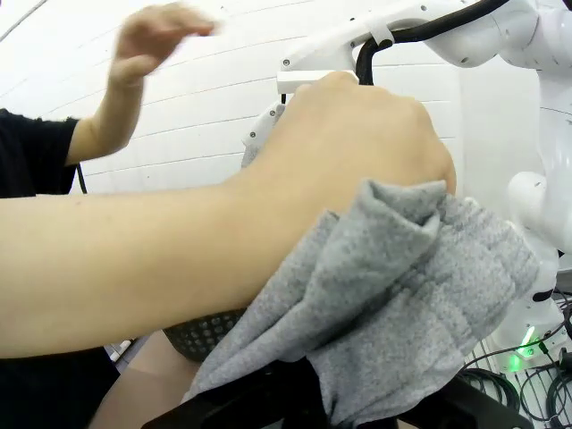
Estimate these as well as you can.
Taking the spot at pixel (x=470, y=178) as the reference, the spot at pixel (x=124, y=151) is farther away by 39 centimeters.
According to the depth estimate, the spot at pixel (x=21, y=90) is 201 centimeters from the camera.
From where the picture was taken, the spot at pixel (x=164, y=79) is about 179 centimeters away.
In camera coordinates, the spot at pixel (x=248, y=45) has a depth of 163 centimeters.
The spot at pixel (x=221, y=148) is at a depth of 186 centimeters.
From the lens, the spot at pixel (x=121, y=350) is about 176 centimeters away.
